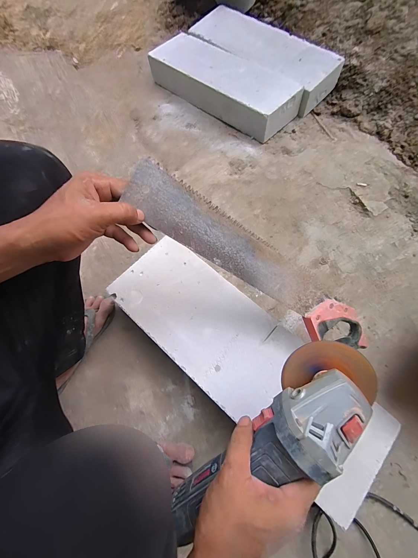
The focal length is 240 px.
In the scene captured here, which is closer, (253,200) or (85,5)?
(253,200)

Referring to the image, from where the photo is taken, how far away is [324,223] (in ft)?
2.298

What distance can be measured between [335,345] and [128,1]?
1.784 m

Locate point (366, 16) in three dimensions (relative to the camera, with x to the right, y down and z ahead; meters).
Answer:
(0.548, -0.912, 0.850)

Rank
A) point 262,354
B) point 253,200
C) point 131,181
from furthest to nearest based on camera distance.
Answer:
point 253,200, point 262,354, point 131,181

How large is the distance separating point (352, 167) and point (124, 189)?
0.765m

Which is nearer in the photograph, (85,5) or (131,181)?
(131,181)

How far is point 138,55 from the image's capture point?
1.088m

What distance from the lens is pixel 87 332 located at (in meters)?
0.545

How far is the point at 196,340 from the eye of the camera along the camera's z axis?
0.488 metres

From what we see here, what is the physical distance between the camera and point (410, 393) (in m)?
0.553

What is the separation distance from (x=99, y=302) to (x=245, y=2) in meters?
1.281

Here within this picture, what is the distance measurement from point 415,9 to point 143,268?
1.222 m

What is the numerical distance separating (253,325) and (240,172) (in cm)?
52.5

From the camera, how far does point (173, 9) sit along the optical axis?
114.4 cm

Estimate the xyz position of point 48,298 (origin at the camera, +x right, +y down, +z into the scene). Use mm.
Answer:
(-230, 27, 351)

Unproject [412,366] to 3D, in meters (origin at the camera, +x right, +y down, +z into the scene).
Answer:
(0.479, 0.206, 0.574)

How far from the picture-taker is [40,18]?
1.128 metres

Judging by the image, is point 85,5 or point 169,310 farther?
point 85,5

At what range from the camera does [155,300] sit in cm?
52.1

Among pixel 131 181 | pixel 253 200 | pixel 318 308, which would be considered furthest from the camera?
pixel 253 200

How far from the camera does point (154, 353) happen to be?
0.572 m

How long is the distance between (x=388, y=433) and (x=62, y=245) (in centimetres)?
57.1
